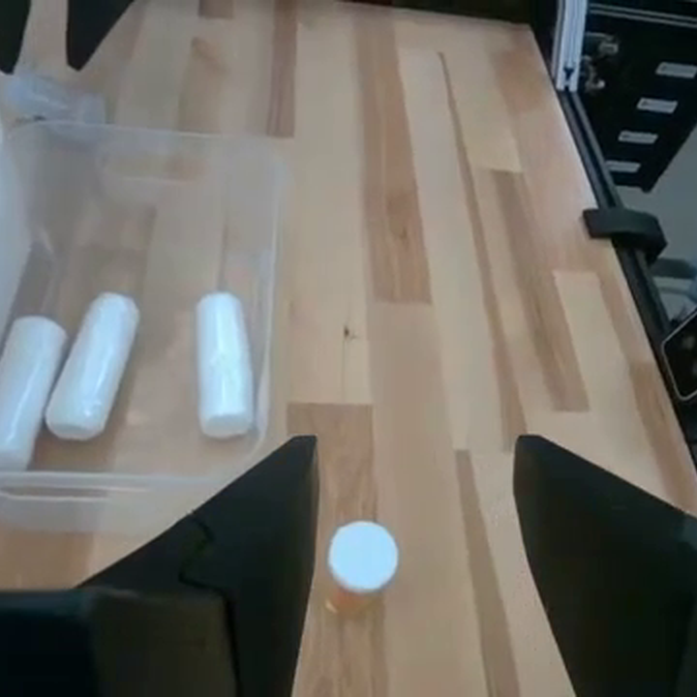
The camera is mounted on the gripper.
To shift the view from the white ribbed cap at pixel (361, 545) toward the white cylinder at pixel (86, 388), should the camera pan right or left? left
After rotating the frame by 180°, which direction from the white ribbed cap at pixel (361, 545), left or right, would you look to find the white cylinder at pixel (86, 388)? right
